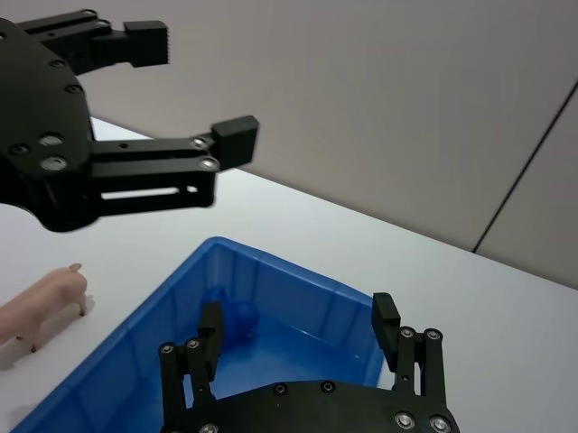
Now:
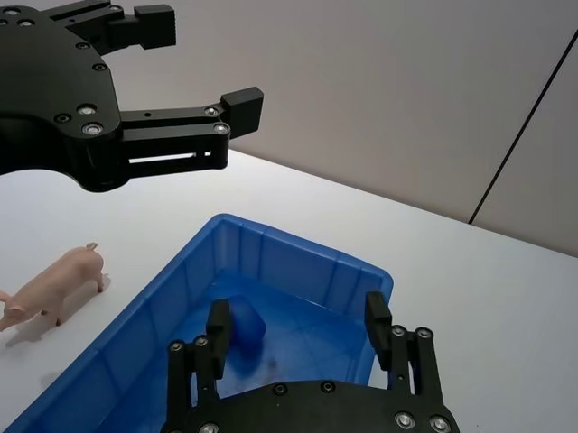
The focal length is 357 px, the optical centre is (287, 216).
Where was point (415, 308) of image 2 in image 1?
hidden
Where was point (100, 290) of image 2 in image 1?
[83, 314]
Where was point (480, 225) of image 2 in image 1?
[485, 255]
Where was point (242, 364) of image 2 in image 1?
hidden
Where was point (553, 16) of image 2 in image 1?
[562, 46]
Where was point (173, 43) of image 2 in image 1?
[166, 62]
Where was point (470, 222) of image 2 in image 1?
[475, 251]
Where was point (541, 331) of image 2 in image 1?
[551, 373]
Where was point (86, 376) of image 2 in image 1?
[54, 417]
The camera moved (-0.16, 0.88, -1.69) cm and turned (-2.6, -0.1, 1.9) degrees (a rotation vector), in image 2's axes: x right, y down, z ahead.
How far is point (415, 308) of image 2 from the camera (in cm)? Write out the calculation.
In image 1: hidden, so can't triangulate
Depth by eye ≈ 38.4 cm
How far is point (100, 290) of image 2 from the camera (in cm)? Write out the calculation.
In image 1: (83, 314)
Lens distortion: small
Without the rotation = (83, 314) rotated by (2.6, 0.1, -1.9) degrees = (89, 303)
Parallax in y = 303 - 290 = 13 px
Pixels from centre = 303 - 216 = 87 px
Depth = (focal length * move down - pixels from centre * move ahead) / parallax = (357 * 0.88 - 87 * (-1.69)) / 13 = (314.16 - (-147.03)) / 13 = 461.19 / 13 = 35.5 cm
